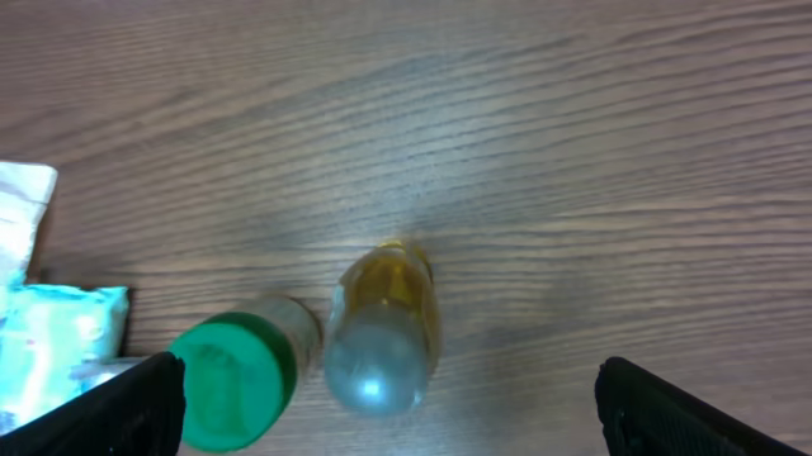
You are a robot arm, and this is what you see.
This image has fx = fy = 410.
**Compute the distance along the gripper's forward axis from the finger tips to the bottle @ (382, 354). Reply in plain English.**
The along-axis distance from the fingertips to the bottle @ (382, 354) works out to 2.2 cm.

**Where is the bottle @ (382, 354) left-right relative to the gripper fingers, and how far? Reply in plain English.**
The arm's lateral step to align the jaws with the bottle @ (382, 354) is 0.6 cm left.

